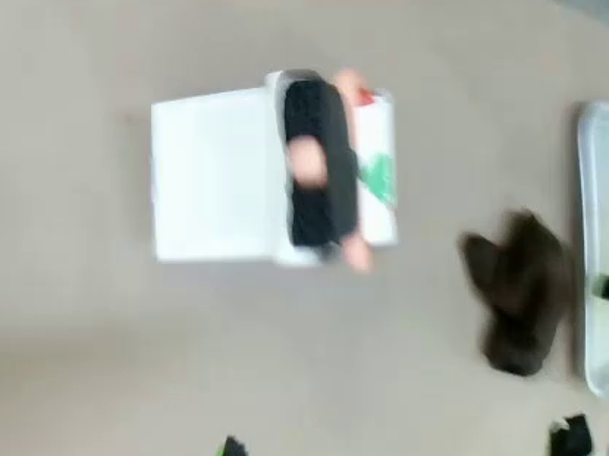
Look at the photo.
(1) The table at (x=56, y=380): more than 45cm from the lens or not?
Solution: No.
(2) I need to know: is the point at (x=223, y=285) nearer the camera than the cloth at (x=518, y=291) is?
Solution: Yes.
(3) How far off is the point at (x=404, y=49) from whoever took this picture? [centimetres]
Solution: 44.1cm.
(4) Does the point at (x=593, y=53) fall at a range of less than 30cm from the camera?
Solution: No.
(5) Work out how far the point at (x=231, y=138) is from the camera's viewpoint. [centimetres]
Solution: 31.9cm.
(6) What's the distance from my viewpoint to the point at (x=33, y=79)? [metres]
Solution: 0.302m.
